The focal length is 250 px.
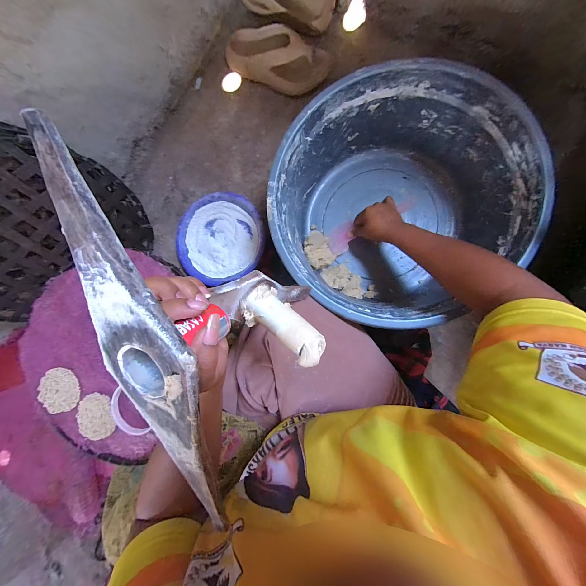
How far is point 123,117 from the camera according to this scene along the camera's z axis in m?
0.551

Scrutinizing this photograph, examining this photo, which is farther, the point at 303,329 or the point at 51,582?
the point at 51,582

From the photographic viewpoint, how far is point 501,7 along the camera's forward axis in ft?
1.355

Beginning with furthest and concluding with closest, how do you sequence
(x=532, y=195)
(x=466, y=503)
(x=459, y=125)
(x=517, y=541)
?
(x=459, y=125), (x=532, y=195), (x=466, y=503), (x=517, y=541)

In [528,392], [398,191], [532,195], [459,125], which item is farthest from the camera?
[398,191]

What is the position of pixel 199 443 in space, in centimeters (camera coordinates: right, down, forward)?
(-6.4, 10.3, 16.9)

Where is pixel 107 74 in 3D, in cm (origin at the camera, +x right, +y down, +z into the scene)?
(-36.7, -43.2, 49.0)

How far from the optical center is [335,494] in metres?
0.232

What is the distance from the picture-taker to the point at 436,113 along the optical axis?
0.440 meters

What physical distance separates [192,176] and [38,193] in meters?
0.301

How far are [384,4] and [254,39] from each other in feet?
0.910

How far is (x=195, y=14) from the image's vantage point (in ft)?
1.810

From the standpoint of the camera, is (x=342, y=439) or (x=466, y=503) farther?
(x=342, y=439)

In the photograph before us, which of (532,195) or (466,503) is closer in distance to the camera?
(466,503)

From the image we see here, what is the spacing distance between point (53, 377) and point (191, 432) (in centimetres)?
44.5

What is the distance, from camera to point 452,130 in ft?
1.472

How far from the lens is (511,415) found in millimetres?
182

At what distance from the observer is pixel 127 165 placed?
0.613 meters

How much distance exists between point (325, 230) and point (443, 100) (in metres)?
0.298

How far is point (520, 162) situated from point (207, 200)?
0.604m

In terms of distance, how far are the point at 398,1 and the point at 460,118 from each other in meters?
0.303

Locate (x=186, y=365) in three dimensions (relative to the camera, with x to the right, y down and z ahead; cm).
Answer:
(-6.2, 4.2, 14.4)

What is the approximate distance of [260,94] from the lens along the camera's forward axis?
609 mm
